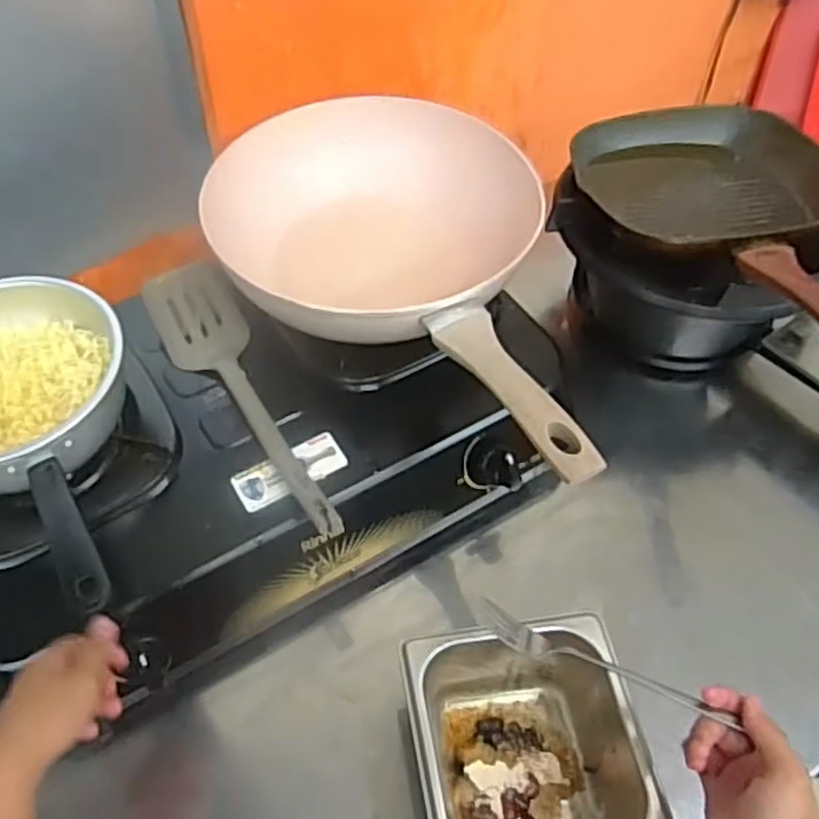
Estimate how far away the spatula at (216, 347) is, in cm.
68.5
